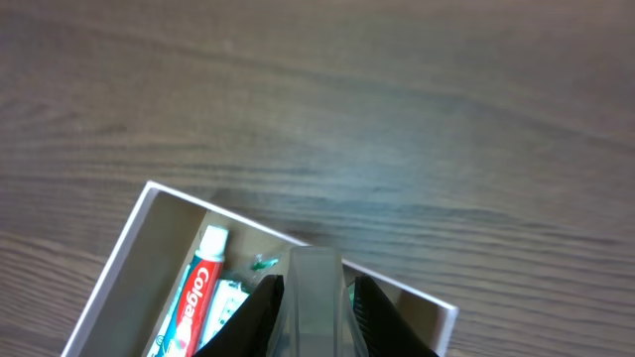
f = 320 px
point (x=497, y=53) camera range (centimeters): 30.6
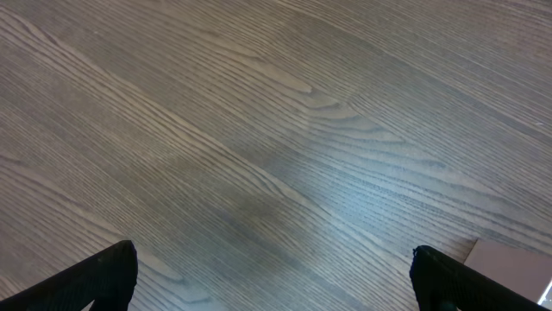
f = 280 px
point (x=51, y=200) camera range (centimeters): 36.0
